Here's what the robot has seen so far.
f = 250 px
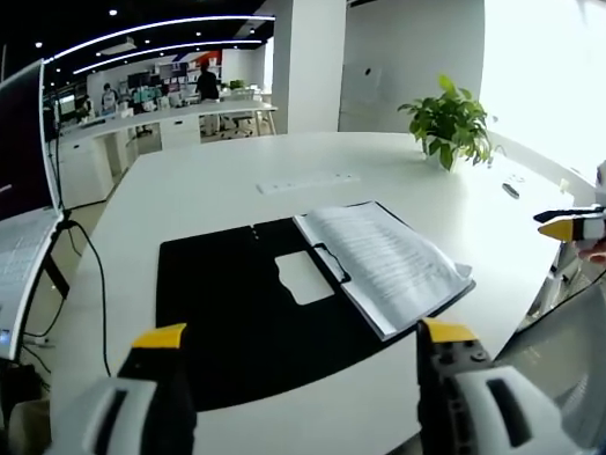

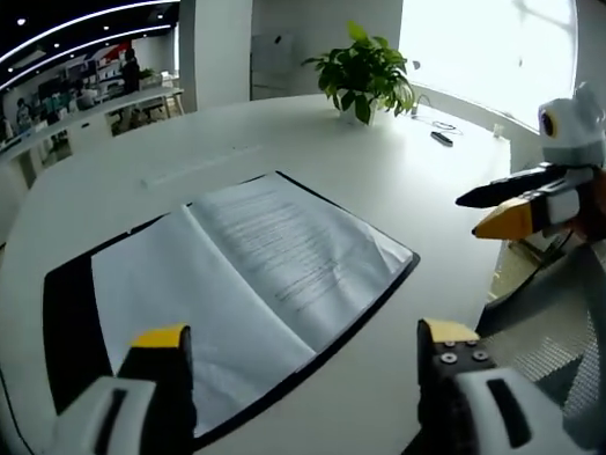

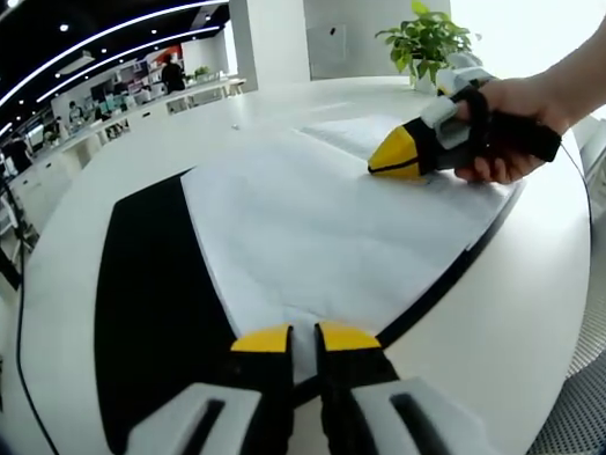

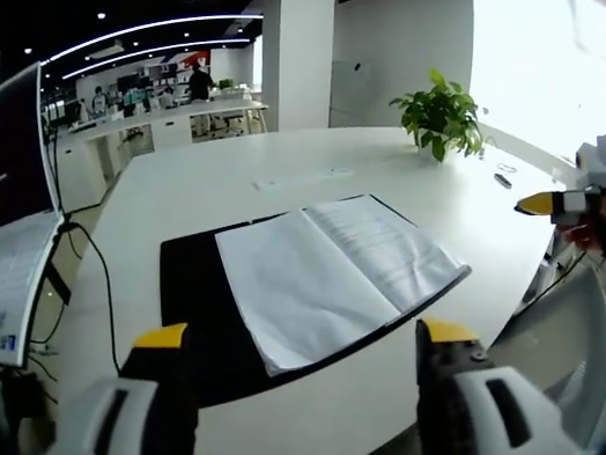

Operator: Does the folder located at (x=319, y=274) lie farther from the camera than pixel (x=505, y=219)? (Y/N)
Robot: N
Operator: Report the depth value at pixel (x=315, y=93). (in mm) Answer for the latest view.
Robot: 2732
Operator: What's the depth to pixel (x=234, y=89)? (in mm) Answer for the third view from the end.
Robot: 2522
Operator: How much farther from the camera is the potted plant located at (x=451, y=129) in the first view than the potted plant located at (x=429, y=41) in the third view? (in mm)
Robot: 159
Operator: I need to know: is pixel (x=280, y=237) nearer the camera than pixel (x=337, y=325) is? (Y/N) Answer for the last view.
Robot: N
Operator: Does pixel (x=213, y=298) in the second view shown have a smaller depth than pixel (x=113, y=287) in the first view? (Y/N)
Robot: Y
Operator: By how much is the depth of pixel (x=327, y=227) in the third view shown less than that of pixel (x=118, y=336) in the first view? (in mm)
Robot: 56
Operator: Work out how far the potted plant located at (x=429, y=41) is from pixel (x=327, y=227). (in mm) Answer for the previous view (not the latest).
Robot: 824
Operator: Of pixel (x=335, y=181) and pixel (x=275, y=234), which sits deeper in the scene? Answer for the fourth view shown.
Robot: pixel (x=335, y=181)
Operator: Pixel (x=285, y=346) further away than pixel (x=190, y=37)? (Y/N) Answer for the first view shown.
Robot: N
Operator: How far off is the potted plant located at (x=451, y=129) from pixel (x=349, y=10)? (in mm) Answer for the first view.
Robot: 3987
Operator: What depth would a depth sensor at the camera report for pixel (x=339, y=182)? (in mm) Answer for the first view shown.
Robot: 672
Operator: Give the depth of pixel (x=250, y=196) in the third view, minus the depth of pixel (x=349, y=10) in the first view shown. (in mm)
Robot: -2647
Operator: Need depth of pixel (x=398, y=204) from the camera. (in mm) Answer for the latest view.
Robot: 560
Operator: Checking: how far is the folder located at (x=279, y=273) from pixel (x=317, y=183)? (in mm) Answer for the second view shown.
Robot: 231
